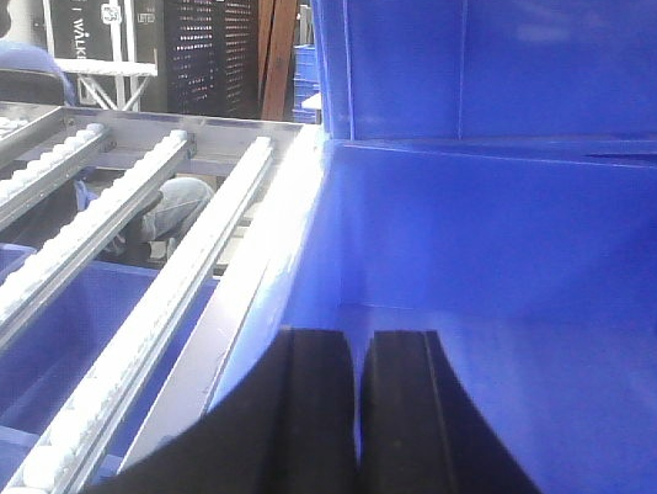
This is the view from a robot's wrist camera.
What's the depth of the point at column 653, row 33 in this frame in cm? Round it. Just the number. 49
Where along the depth axis is the point at column 509, row 186, counting from the camera in cm? Round it. Just the number. 54
Is the distance from the camera to the point at column 346, row 394 greater than the distance to the point at column 589, row 354? No.
Determine whether the point at column 555, row 222 is positioned at a distance of less than 90 cm from the camera. Yes.
